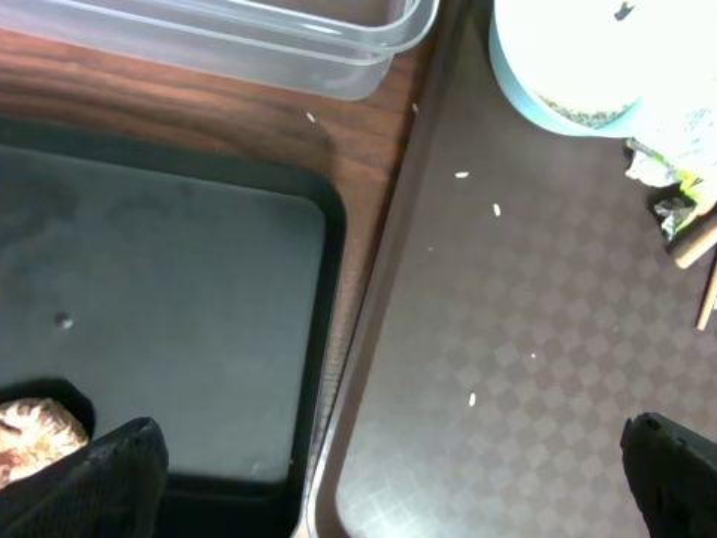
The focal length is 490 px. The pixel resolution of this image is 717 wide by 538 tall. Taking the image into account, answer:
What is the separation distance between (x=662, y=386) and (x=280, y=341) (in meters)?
0.229

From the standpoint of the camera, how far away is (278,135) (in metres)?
0.264

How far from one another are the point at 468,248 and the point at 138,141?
7.24 inches

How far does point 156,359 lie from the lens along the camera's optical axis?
0.864 feet

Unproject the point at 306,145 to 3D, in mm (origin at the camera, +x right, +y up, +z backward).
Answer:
(-27, 66, -265)

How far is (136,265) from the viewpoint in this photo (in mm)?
261

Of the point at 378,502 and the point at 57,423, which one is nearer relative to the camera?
the point at 57,423

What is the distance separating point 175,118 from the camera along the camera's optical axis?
261 mm

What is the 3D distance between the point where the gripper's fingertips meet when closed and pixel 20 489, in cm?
5.9

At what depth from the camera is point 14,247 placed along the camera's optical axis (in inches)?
10.16

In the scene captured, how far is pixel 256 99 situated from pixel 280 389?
15.6 centimetres

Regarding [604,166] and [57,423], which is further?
[604,166]

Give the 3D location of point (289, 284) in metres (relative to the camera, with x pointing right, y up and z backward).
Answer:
(-0.037, -0.008, -0.266)

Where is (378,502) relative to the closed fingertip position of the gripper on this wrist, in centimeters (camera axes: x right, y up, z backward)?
(0.5, -9.8, -17.7)

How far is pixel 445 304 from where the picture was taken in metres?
0.270

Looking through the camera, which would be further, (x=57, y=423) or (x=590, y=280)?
(x=590, y=280)

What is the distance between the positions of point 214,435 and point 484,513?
6.28 inches

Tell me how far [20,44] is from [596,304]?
13.34 inches

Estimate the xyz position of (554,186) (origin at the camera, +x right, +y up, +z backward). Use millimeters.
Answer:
(113, 48, -271)

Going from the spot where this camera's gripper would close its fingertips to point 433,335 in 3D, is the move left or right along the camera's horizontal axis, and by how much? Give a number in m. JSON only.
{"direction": "right", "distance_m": 0.036}

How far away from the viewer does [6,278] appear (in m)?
0.258

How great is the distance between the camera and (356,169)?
26.6cm

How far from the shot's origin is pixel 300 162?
0.265 m

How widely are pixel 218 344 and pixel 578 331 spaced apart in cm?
20.3

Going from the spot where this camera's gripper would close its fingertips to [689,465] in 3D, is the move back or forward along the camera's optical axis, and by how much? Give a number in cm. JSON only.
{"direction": "back", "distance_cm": 2.3}
